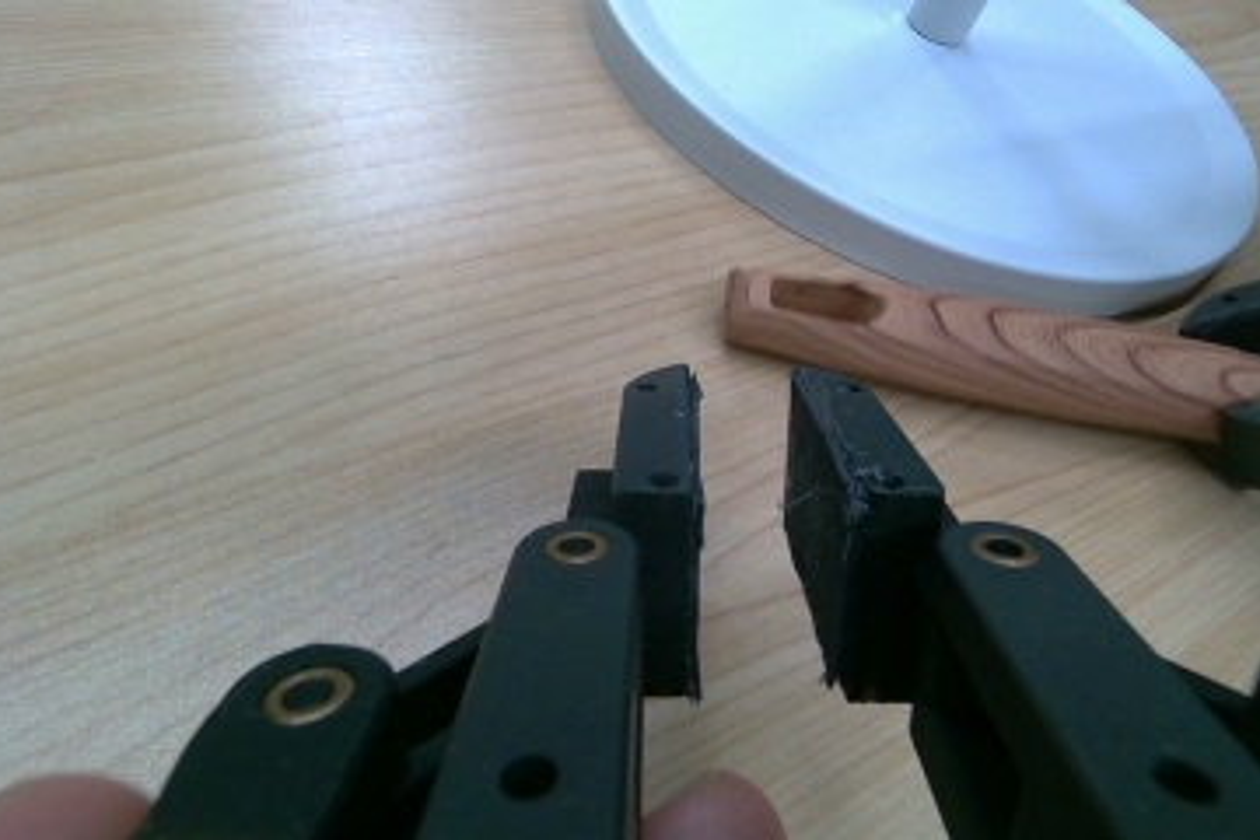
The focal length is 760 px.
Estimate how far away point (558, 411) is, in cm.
13.2
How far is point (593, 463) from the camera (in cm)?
12.8
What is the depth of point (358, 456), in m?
0.119
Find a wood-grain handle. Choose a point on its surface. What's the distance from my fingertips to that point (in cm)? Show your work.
Where the fingertips would meet: at (732, 433), depth ≈ 11.2 cm
Wood-grain handle: at (1058, 365), depth ≈ 14.5 cm
Forward = object depth − fingertip depth = 14.5 − 11.2 = 3.3 cm
Right of the fingertips ≈ 6.6 cm
Down from the fingertips ≈ -1.2 cm
Total distance = √(forward² + right² + down²) = √(3.3² + 6.6² + (-1.2)²) = 7.5 cm
